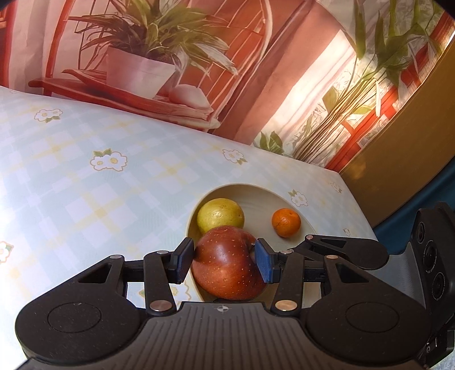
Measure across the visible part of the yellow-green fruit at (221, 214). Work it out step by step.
Actual size ≈ 4.5 cm
Edges: (196, 220), (242, 210)
Size in pixels = √((242 - 196)² + (220 - 210)²) = 47 px
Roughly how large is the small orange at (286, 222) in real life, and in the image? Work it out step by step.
Actual size ≈ 3.9 cm
Edges: (278, 209), (294, 235)
Size in pixels = √((294 - 278)² + (235 - 209)²) = 31 px
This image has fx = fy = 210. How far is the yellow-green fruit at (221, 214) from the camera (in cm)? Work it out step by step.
Depth = focal length × actual size / size in pixels = 210 × 4.5 / 47 = 20.1 cm
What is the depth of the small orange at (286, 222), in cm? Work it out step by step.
Depth = focal length × actual size / size in pixels = 210 × 3.9 / 31 = 26.4 cm
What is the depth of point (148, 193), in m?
0.226
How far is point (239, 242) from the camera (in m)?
0.142
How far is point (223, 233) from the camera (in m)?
0.146
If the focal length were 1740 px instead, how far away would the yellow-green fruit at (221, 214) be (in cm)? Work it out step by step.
Depth = focal length × actual size / size in pixels = 1740 × 4.5 / 47 = 166.6 cm
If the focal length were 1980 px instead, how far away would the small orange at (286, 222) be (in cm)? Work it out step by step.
Depth = focal length × actual size / size in pixels = 1980 × 3.9 / 31 = 249.1 cm
